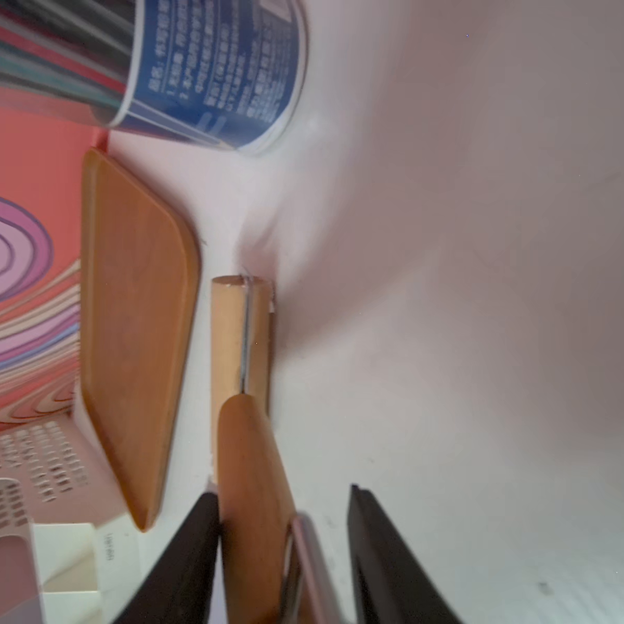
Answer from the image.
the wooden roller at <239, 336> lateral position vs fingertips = left by 27 mm
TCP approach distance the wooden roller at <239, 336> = 86 mm
